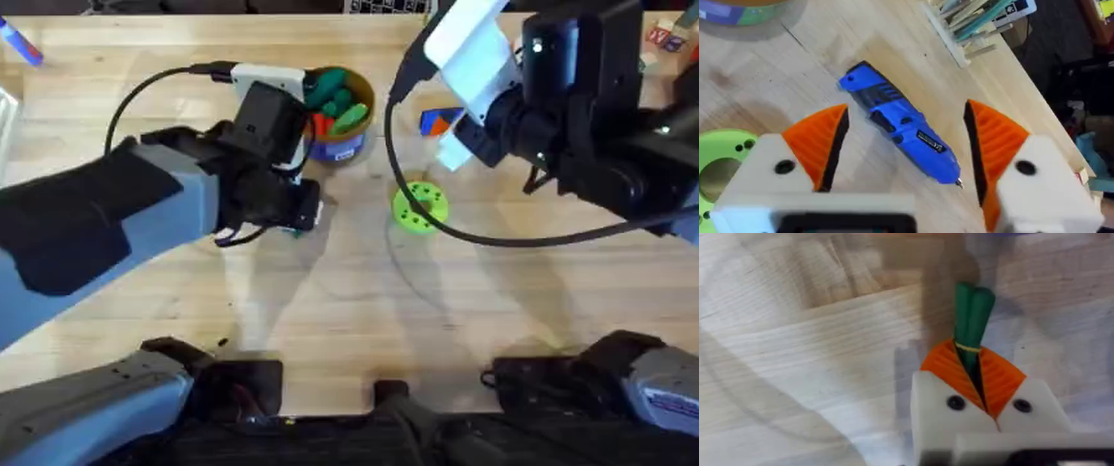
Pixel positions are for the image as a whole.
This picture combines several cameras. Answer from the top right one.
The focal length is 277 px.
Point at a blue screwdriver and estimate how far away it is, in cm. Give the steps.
Location: (898, 124)
Edge pixels: (891, 140), (921, 112)
Apparent span = √((921 - 891)² + (140 - 112)²) = 41 px
True span ≈ 4.9 cm
Distance from the camera = focal length × true span / apparent span = 277 × 4.9 / 41 = 33.1 cm
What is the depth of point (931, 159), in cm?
34.2
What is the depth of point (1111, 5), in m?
1.15
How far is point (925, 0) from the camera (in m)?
0.42
